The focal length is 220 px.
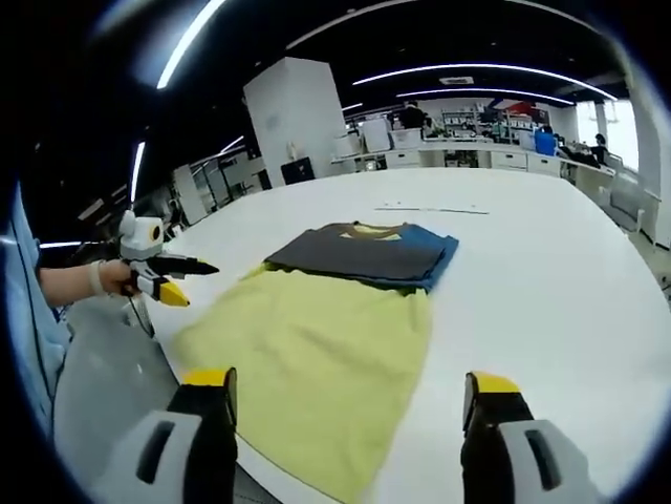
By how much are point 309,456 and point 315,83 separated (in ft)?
11.951

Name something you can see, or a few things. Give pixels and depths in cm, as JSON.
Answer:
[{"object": "garment", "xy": [362, 252], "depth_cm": 36.7}, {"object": "white pillar", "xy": [299, 116], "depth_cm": 237.1}]

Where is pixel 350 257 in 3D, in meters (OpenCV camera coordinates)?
(0.006, -0.019, 0.362)

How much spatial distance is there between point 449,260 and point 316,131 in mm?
2984

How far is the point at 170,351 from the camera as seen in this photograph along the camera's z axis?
263 mm

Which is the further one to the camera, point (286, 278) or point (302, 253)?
point (302, 253)

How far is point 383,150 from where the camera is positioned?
7.354ft

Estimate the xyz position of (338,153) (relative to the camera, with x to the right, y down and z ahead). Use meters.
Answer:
(-0.116, -1.468, 2.546)

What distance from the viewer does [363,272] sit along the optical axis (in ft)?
1.033

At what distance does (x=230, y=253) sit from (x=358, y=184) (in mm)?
601

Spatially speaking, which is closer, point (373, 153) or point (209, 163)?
point (373, 153)

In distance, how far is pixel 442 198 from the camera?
0.534 meters

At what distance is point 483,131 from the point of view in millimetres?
3935

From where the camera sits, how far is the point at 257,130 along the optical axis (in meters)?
2.685

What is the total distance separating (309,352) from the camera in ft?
0.738

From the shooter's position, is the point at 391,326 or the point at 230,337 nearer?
the point at 391,326

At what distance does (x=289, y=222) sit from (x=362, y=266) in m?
0.406

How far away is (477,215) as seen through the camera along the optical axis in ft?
1.354
